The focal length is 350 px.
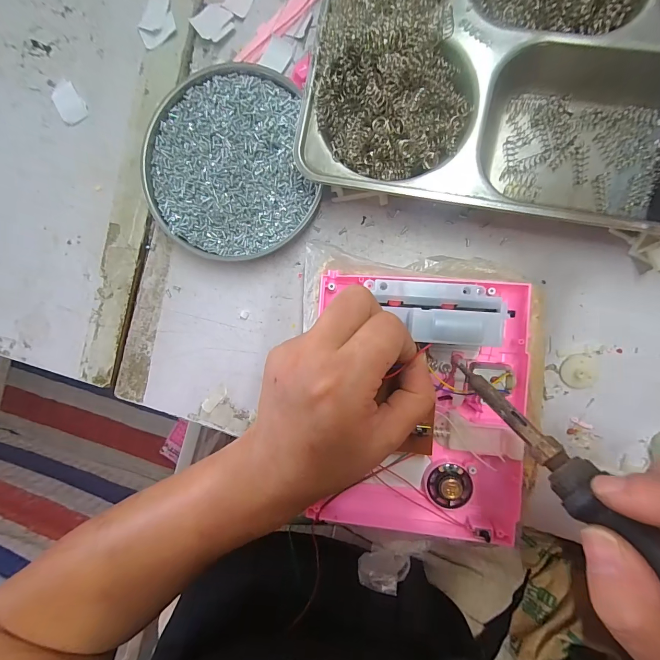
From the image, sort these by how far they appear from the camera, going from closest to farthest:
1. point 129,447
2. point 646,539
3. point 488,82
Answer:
point 646,539 < point 488,82 < point 129,447

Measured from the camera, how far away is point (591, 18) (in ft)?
0.694

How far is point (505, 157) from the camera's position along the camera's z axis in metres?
0.244

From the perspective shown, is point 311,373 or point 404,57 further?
point 404,57

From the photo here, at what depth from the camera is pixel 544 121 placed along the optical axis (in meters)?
0.241

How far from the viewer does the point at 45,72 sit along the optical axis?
282mm

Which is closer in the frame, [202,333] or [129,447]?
[202,333]

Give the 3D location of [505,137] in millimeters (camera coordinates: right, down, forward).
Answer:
(123, -135, 243)

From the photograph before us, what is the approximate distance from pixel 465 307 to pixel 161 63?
11.62 inches

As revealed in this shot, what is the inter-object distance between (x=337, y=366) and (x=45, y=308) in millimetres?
281

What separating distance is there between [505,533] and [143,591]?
22.4cm

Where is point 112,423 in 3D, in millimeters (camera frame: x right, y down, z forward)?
(-624, 267, 995)

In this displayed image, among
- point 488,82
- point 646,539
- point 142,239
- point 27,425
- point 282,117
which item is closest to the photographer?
point 646,539

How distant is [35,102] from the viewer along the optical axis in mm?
284

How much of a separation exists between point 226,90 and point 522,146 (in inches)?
8.44

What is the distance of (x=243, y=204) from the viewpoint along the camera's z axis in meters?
0.265

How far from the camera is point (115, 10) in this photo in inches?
10.76

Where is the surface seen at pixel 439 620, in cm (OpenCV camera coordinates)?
(9.4, 24.7, 29.5)

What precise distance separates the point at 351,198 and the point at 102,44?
23.5 centimetres

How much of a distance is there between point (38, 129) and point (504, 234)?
380 mm

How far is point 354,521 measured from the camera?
0.756 feet

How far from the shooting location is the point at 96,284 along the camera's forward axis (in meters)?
0.285
